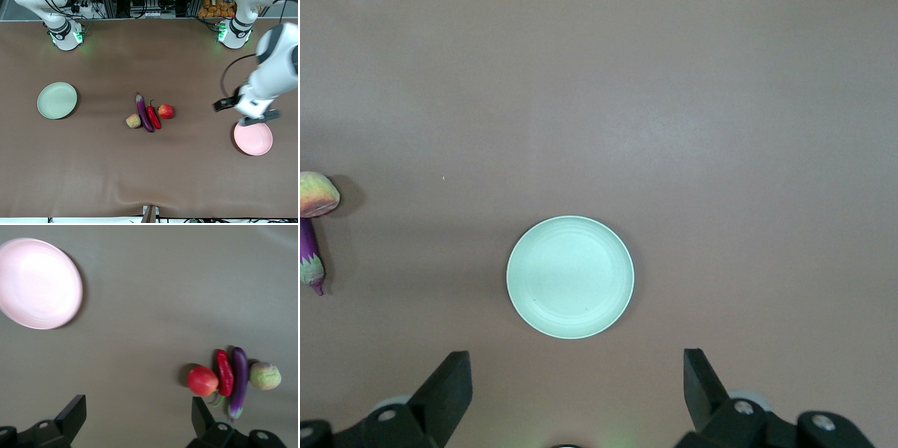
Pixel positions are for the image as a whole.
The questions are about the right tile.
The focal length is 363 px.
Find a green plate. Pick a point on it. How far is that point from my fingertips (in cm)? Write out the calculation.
Where the fingertips would meet: pixel (577, 356), depth ≈ 16.4 cm
Green plate: pixel (569, 276), depth ≈ 65.2 cm
Ahead = object depth − fingertip depth = 65.2 − 16.4 = 48.8 cm
Right of the fingertips ≈ -4.6 cm
Down from the fingertips ≈ 3.3 cm
Total distance = √(ahead² + right² + down²) = √(48.8² + (-4.6)² + 3.3²) = 49.1 cm
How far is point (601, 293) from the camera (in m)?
0.657
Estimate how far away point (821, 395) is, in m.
0.704
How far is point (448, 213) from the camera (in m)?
0.638
